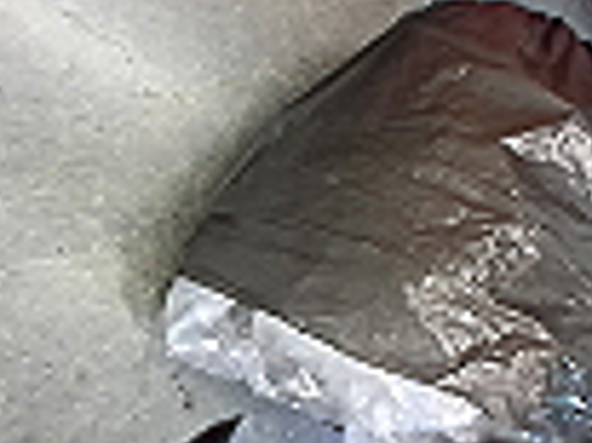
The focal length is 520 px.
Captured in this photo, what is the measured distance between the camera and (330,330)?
0.831ft

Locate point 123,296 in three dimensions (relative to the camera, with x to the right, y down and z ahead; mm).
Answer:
(-125, 54, 389)

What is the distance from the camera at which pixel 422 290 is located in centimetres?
25.3

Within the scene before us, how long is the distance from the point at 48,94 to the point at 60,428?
0.749 feet

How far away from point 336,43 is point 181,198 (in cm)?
19.8

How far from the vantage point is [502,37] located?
13.35 inches

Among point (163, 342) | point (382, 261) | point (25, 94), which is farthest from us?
point (163, 342)

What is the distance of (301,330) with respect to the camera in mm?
260

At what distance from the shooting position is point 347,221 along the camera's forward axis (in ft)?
0.915

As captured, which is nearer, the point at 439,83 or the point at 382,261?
the point at 382,261

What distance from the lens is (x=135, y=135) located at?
38.6 centimetres

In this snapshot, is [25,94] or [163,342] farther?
[163,342]

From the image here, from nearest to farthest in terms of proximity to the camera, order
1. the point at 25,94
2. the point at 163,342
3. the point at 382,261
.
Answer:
the point at 382,261, the point at 25,94, the point at 163,342

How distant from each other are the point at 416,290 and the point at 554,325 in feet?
0.248

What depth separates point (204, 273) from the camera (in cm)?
29.7

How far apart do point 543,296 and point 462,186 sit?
0.228ft

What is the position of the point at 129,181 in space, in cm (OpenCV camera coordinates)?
(-12.1, -3.0, 38.6)

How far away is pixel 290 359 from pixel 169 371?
106mm

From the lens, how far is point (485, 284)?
0.257 meters

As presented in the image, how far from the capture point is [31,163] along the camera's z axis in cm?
35.5

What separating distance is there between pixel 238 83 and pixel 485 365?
0.287 metres

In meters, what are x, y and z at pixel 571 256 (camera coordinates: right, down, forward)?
(0.150, 0.019, 0.276)
